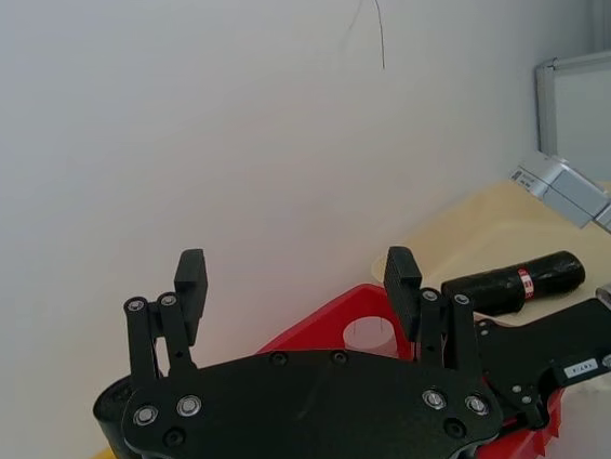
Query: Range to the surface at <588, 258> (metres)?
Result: 0.607
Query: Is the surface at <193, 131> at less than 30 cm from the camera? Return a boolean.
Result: false
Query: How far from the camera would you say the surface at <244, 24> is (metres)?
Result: 0.446
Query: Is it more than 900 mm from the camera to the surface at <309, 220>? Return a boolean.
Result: false
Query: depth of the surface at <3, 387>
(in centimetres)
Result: 34.4
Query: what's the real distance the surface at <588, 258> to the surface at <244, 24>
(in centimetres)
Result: 55.4
